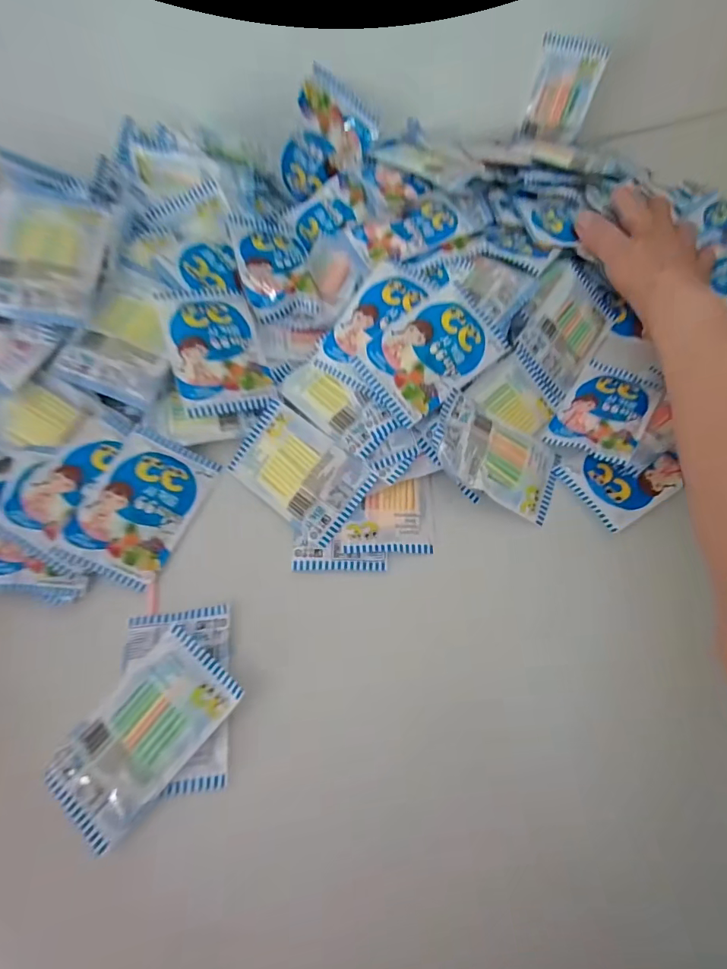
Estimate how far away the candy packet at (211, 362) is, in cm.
34.6
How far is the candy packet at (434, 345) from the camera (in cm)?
33.5
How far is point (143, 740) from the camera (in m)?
0.264
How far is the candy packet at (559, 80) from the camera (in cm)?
45.2
